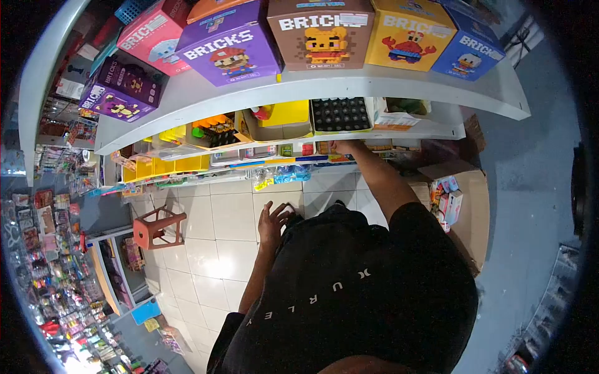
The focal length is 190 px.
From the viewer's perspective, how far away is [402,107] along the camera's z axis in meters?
0.27

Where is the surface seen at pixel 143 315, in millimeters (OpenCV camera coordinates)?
(-1983, 1669, 1536)

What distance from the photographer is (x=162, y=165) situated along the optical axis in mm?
782

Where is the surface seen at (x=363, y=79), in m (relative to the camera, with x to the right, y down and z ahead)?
(0.073, -0.115, 0.167)

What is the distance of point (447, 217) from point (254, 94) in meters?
1.03

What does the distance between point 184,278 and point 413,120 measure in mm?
2247

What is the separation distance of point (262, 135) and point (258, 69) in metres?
0.27

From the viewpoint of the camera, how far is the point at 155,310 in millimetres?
1704

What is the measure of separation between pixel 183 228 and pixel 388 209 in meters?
1.85

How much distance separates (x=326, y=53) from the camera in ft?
0.47

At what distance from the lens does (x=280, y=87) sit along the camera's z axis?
0.19 m

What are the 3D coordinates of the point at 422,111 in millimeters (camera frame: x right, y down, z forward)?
(239, -147, 275)

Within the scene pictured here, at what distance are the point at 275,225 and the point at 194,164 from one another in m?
0.52

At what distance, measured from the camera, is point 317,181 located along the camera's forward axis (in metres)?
1.38

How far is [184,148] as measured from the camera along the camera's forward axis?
43.8cm

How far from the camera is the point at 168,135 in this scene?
39.0 cm

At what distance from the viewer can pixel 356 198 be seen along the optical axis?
4.474 feet

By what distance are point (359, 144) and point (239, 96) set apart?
1.364ft
